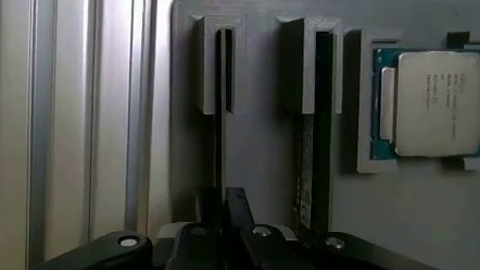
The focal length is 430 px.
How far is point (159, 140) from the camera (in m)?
0.179
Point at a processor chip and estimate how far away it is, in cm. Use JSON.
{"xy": [432, 95], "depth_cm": 17.0}
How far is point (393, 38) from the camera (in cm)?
17.0
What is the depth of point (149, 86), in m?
0.179
